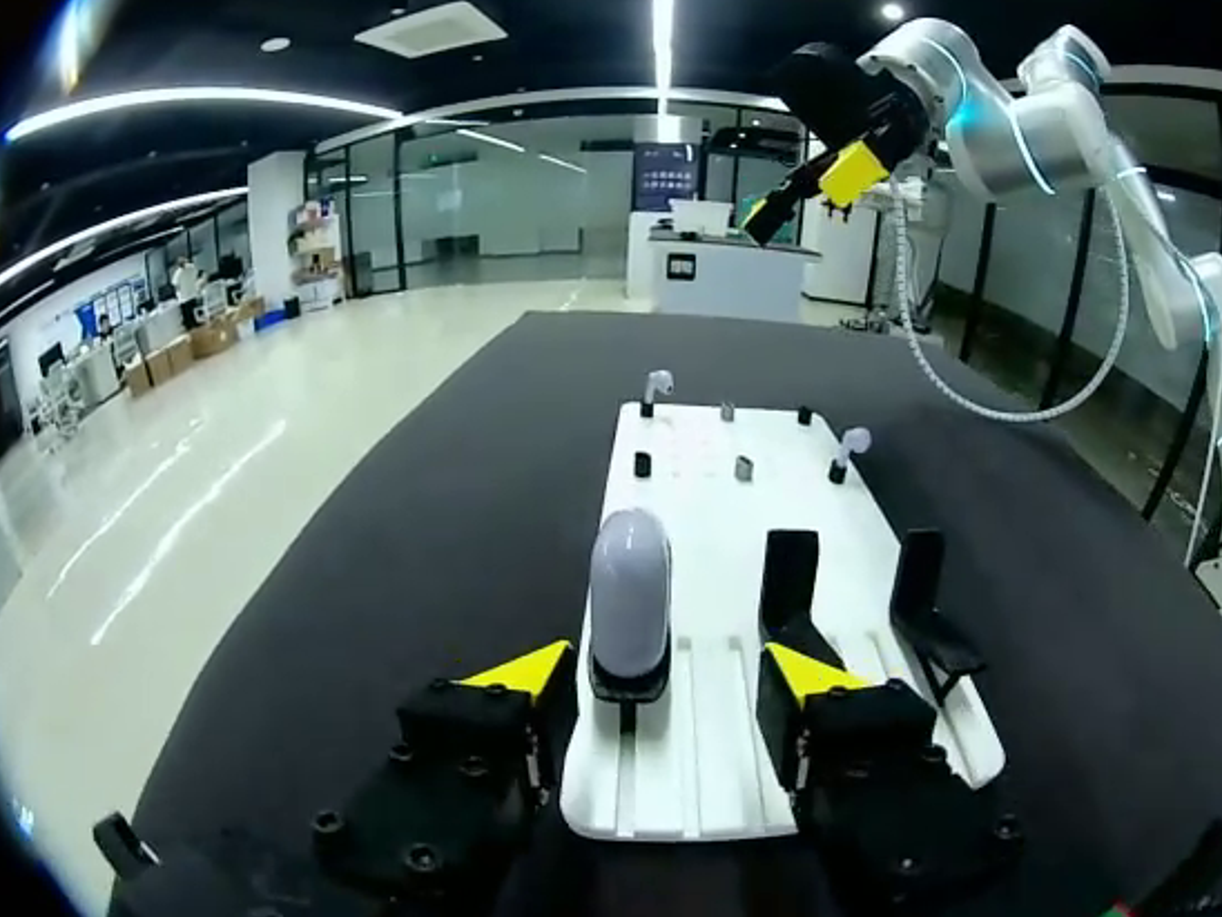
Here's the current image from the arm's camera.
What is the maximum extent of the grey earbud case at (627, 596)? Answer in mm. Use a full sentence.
Judging from the image, the grey earbud case at (627, 596) is about 50 mm long.
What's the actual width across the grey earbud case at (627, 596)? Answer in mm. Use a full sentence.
The grey earbud case at (627, 596) measures 22 mm across.
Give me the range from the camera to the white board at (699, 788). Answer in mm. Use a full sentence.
The camera depth at the white board at (699, 788) is 120 mm.
